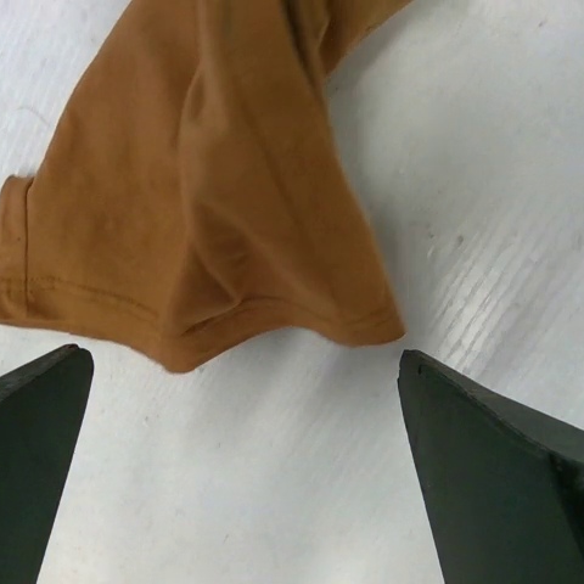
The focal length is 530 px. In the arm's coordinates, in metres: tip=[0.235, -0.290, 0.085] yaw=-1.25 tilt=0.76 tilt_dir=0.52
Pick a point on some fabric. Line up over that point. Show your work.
Fabric: pixel (196, 213)
Where the gripper would land: (275, 321)
Offset right in the image: about -0.018 m
Offset up in the image: about 0.041 m
Image right, in the arm's axes = (cos(yaw), sin(yaw)) = (cos(-1.25), sin(-1.25)) = (0.315, -0.949)
Image up, in the arm's axes = (-sin(yaw), cos(yaw)) = (0.949, 0.315)
Move = offset right * image right + offset up * image up = -0.018 * (0.315, -0.949) + 0.041 * (0.949, 0.315) = (0.033, 0.030) m
Target = tip + move = (0.235, -0.290) + (0.033, 0.030) = (0.268, -0.260) m
Length of the move = sqrt(0.033^2 + 0.030^2) = 0.045 m
Lined up before the move (within 0.02 m)? 0.045 >= 0.02, so no
